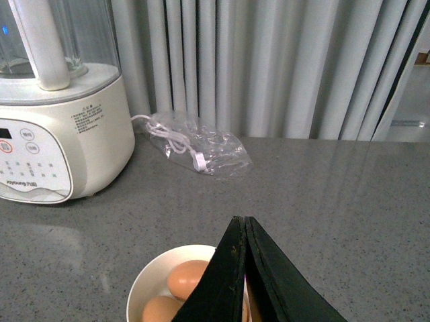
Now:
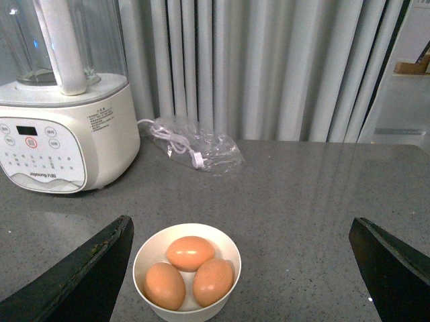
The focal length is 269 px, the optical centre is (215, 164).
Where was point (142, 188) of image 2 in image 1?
[137, 195]
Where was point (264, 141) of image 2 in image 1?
[271, 138]
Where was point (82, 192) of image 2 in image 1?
[69, 201]
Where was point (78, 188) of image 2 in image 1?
[63, 197]
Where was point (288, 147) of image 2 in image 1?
[298, 145]
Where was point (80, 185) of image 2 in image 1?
[66, 195]
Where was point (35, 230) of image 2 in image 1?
[12, 248]
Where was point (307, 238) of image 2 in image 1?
[328, 257]
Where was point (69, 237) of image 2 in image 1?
[53, 258]
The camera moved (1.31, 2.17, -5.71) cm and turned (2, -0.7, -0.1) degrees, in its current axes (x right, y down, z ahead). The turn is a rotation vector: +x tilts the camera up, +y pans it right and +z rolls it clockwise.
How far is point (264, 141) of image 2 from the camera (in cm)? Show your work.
Match in image 1: (271, 138)
Lens distortion: small
Corrected for the turn = (271, 138) rotated by (-2, 0.7, 0.1) degrees = (274, 147)
Shift in x = 274 - 264 = 10 px
Pixels from centre = 274 - 215 = 59 px
Depth = (focal length · move right - pixels from centre · move ahead) / shift = (269 · 1.31 - 59 · (-5.71)) / 10 = (352.39 - (-336.89)) / 10 = 689.28 / 10 = 68.9 cm
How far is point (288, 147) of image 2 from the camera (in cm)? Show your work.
Match in image 1: (298, 145)
Lens distortion: small
Corrected for the turn = (298, 145) rotated by (-2, 0.7, 0.1) degrees = (301, 155)
Shift in x = 301 - 288 = 13 px
Pixels from centre = 301 - 215 = 86 px
Depth = (focal length · move right - pixels from centre · move ahead) / shift = (269 · 1.31 - 86 · (-5.71)) / 13 = (352.39 - (-491.06)) / 13 = 843.45 / 13 = 64.9 cm
